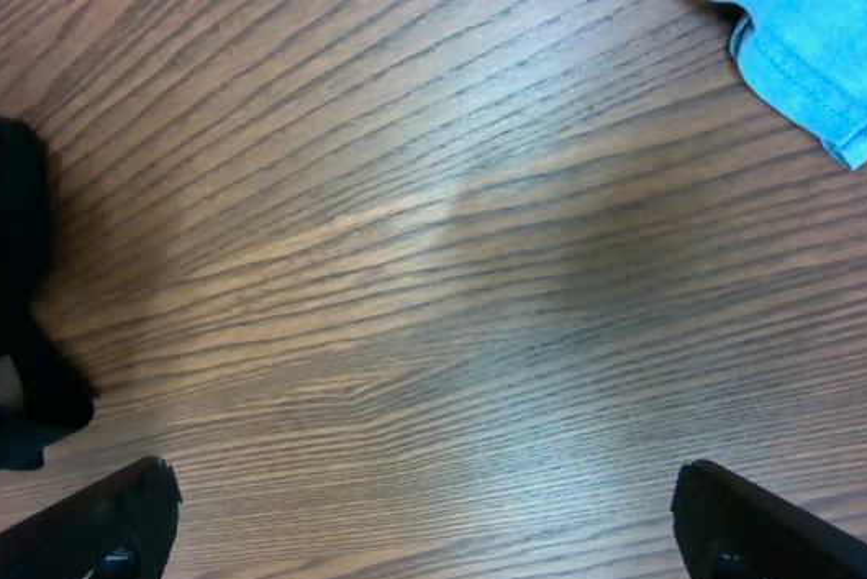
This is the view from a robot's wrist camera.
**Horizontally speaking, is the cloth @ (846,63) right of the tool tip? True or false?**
true

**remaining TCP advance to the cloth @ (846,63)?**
About 4.2 in along the axis.

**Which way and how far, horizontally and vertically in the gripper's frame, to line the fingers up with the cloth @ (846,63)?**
Move the gripper 5.1 in right and 2.7 in up.

